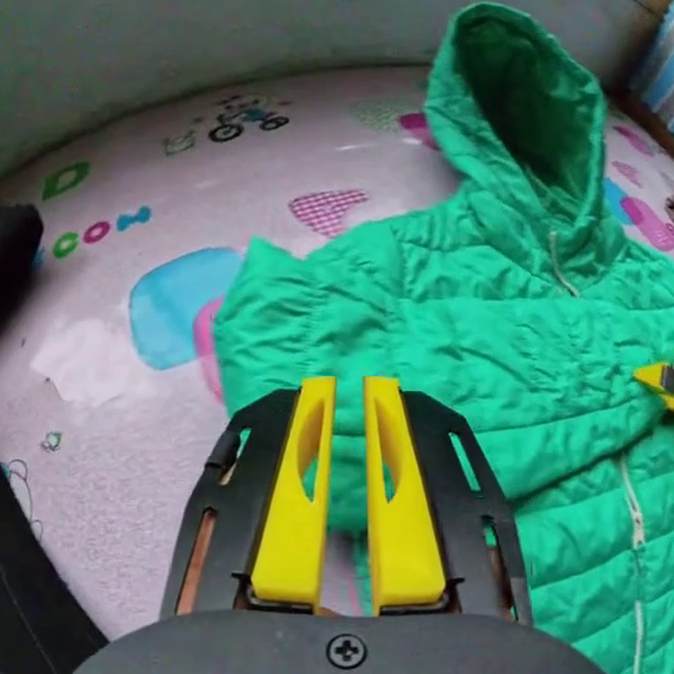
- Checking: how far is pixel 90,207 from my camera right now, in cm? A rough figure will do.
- Approximately 39 cm
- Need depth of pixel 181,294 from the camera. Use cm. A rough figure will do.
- Approximately 32 cm
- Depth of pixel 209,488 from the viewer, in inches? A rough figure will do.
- Approximately 3 in
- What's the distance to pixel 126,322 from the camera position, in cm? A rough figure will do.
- Approximately 30 cm
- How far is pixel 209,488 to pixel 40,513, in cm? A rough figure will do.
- Approximately 29 cm
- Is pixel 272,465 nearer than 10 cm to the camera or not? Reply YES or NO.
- YES
